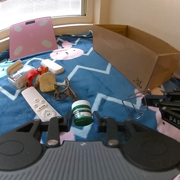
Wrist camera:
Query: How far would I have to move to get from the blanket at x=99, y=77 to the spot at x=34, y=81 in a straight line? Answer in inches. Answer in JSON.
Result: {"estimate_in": 7.5}
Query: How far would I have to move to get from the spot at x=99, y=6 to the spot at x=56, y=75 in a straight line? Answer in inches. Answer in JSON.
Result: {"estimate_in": 22.7}
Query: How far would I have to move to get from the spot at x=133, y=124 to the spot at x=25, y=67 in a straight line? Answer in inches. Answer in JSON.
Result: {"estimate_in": 12.6}
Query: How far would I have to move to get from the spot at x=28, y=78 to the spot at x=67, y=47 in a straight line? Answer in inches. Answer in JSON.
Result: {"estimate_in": 12.4}
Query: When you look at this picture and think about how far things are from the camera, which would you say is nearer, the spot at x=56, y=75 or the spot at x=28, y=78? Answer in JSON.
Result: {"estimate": "spot at x=28, y=78"}
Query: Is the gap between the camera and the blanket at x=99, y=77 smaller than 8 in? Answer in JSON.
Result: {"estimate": false}
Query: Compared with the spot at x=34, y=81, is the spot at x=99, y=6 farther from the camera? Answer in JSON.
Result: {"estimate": true}
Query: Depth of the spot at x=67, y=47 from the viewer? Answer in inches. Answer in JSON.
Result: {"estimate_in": 19.1}
